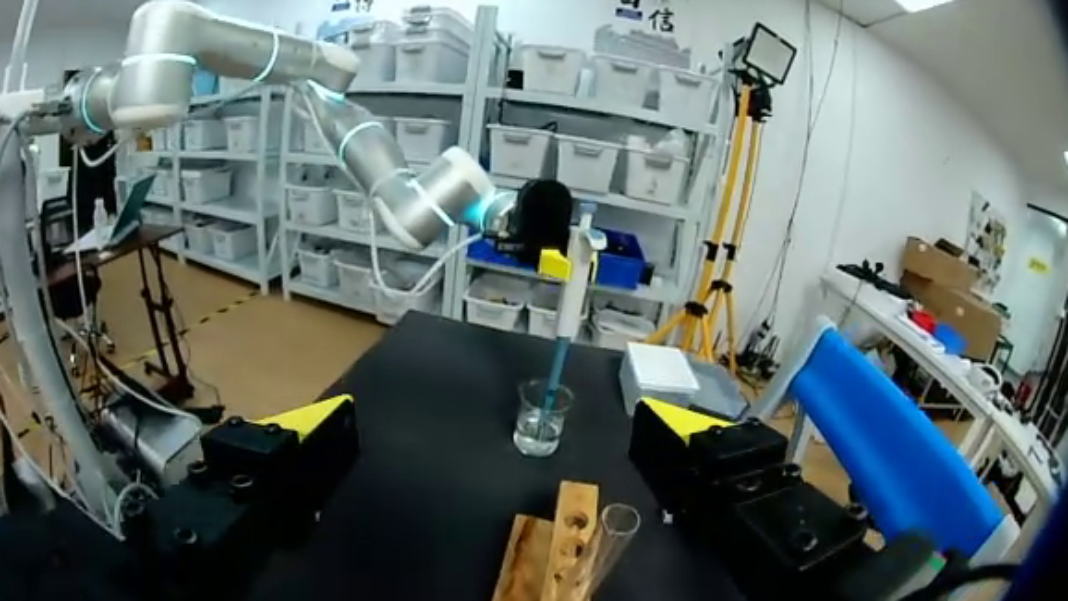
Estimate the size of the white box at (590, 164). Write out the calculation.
Physical span ≈ 24.7 cm
Endpoints: (559, 160), (614, 168)
Apparent span = √((614 − 559)² + (168 − 160)²) = 56 px
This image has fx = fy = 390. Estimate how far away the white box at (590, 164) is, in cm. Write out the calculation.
Depth = focal length × physical span / apparent span = 390 × 24.7 / 56 = 172.0 cm
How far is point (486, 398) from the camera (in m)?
0.56
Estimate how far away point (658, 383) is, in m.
0.52
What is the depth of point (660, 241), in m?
2.23
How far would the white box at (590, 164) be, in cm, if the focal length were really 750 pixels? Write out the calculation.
Depth = focal length × physical span / apparent span = 750 × 24.7 / 56 = 330.8 cm
